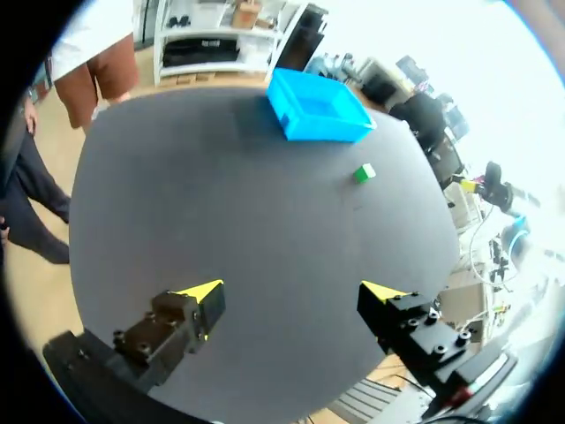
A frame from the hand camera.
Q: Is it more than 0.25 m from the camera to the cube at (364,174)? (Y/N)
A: Y
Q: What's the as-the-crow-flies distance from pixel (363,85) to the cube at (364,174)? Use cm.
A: 279.7 cm
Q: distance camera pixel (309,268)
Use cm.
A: 27.3 cm
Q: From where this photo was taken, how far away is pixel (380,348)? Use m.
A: 0.268 m
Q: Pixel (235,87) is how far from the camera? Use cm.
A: 34.8 cm
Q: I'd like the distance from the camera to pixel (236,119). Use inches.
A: 12.4 in
